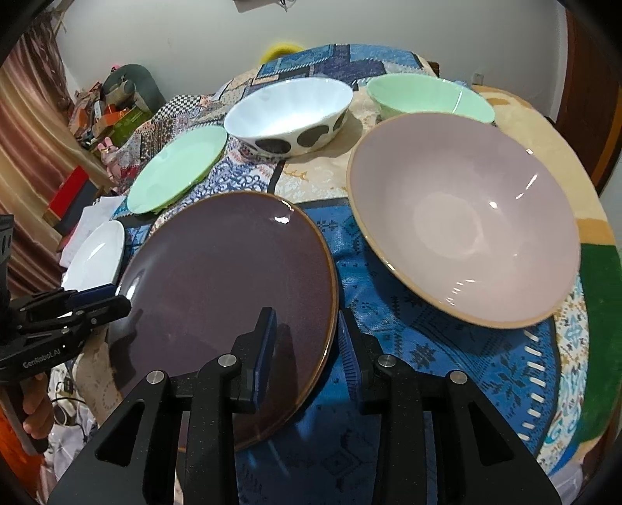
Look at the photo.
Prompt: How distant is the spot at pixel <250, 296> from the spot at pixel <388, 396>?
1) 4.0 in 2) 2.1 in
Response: 1) 4.0 in

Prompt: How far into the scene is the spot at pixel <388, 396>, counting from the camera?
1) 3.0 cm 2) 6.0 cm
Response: 2) 6.0 cm

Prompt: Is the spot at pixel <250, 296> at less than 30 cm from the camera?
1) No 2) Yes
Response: 2) Yes

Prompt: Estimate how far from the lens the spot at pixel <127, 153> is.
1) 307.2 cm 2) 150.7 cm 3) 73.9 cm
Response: 3) 73.9 cm

